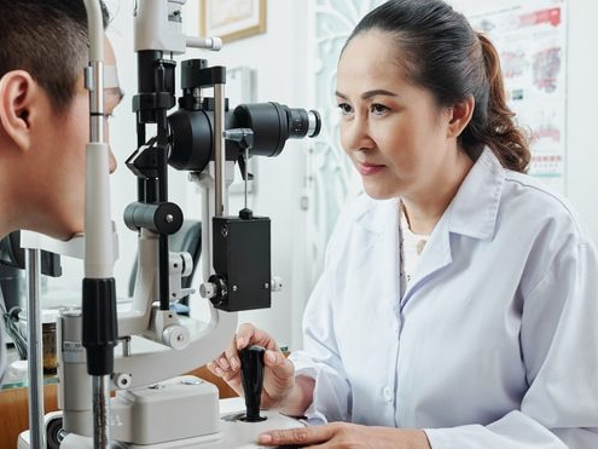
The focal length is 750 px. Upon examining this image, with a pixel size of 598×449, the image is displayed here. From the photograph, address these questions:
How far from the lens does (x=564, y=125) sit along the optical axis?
2.30 m

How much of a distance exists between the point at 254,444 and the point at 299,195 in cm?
257

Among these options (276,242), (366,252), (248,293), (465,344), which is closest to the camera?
(248,293)

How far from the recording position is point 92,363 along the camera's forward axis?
0.70m

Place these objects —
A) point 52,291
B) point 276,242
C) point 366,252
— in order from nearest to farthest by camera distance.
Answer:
point 366,252 → point 52,291 → point 276,242

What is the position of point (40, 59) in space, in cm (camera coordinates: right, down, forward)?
(-26, -16, 73)

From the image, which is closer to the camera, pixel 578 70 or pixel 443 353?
pixel 443 353

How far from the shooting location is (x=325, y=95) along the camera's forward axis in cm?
332

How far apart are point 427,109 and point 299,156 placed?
2.22m

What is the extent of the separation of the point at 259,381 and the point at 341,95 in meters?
0.52

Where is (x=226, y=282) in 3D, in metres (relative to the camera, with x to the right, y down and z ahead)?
(-0.09, 0.07, 0.88)

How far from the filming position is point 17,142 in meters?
0.72

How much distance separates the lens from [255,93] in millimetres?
3662

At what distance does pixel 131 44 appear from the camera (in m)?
0.93

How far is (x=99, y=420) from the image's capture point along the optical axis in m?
0.71

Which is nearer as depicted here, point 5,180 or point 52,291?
point 5,180

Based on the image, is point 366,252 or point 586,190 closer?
point 366,252

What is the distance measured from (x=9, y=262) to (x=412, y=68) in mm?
729

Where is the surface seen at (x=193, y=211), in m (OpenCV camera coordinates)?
(-0.56, -0.07, 3.97)

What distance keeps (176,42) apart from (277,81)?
8.94 ft

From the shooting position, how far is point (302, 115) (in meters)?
0.99

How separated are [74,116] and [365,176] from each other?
2.04 feet

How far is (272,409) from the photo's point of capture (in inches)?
48.0
